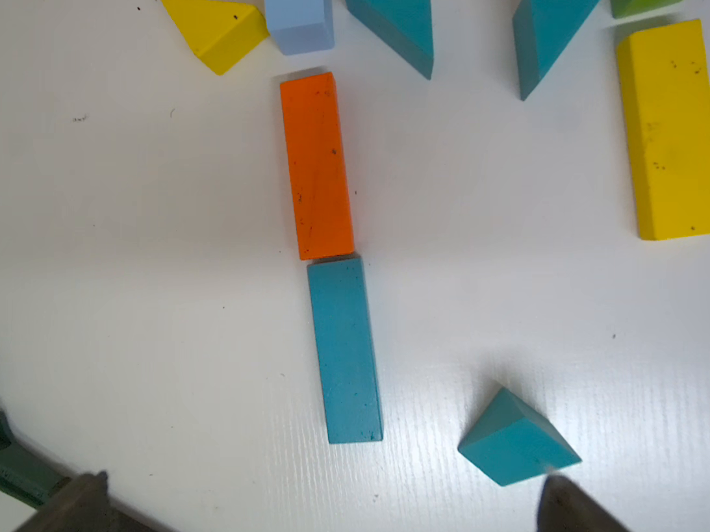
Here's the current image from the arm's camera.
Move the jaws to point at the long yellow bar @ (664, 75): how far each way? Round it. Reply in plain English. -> The gripper is lined up with the long yellow bar @ (664, 75) once it moves 15 centimetres to the right and 7 centimetres up.
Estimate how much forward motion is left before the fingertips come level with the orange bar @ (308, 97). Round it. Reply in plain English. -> Projected onto the approach axis, the distance from the fingertips to the orange bar @ (308, 97) comes to 17 centimetres.
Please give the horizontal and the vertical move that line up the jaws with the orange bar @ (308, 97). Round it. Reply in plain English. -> Depth aside, aligning with the orange bar @ (308, 97) needs a move of 1 centimetre to the left and 5 centimetres up.
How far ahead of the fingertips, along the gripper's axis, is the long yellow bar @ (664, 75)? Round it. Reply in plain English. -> Measured along the approach axis, the fingertips are short of the long yellow bar @ (664, 75) by 15 centimetres.
